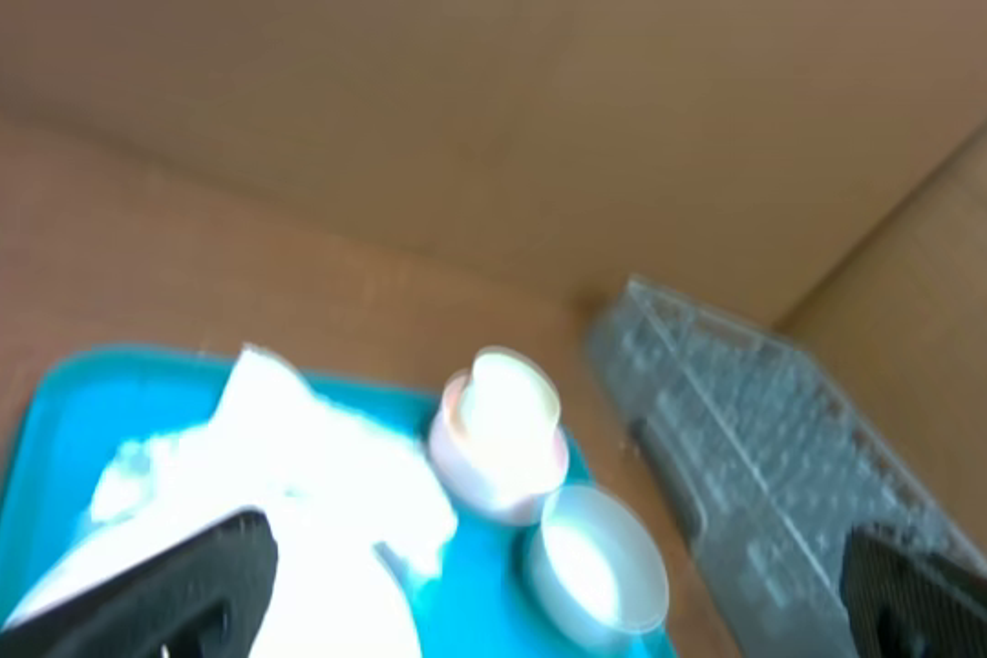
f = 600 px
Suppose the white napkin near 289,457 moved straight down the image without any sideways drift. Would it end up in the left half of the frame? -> Yes.
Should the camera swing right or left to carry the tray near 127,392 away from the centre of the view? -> Right.
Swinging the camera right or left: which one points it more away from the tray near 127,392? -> Right.
